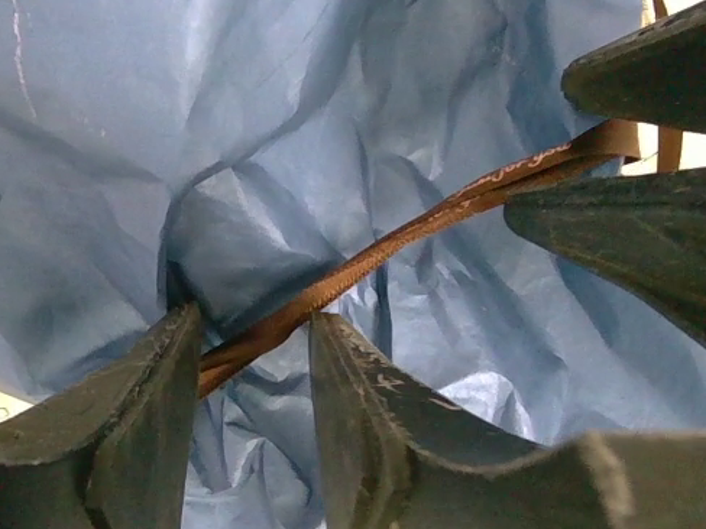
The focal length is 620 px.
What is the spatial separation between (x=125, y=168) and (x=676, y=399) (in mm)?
137

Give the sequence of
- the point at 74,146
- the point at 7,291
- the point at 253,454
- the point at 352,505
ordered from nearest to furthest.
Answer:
the point at 352,505 < the point at 74,146 < the point at 7,291 < the point at 253,454

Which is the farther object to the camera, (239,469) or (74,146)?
(239,469)

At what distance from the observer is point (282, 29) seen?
0.379ft

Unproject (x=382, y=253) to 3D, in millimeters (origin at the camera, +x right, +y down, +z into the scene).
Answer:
(6, -3, 150)

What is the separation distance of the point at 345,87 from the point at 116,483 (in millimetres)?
110

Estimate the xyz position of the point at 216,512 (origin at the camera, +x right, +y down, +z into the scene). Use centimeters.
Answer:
(-3.5, 6.3, 15.6)

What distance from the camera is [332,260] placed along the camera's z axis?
0.500 feet

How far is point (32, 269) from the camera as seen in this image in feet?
0.443

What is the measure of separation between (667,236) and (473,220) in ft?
0.188

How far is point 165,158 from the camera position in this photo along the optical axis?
0.363ft

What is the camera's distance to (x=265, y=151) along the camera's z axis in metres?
0.138

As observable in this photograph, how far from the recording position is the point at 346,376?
0.100 metres

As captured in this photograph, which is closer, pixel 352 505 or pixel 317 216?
pixel 352 505

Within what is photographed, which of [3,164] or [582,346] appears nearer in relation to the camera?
[3,164]

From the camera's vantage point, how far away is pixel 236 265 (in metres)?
0.140

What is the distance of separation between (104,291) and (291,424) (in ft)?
0.186

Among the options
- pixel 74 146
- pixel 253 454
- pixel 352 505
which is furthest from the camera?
pixel 253 454

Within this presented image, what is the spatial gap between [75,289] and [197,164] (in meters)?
0.051

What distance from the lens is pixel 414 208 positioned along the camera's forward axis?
0.537ft

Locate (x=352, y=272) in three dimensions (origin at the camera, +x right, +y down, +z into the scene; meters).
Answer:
(-0.001, 0.002, 0.149)

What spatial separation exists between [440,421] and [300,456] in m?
0.081

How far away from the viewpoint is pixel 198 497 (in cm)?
15.4
